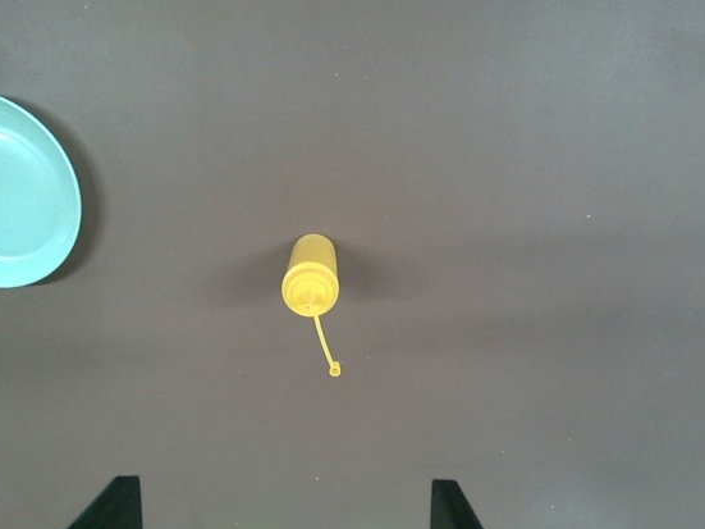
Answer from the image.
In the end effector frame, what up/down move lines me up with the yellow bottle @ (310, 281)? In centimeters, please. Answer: Jog 5.5 cm up.
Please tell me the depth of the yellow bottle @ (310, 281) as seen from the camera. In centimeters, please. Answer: 40.4 cm or so.
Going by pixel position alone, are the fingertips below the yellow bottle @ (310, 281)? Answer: Yes.
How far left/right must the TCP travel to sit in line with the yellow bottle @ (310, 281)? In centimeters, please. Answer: Close to 0.3 cm to the right.
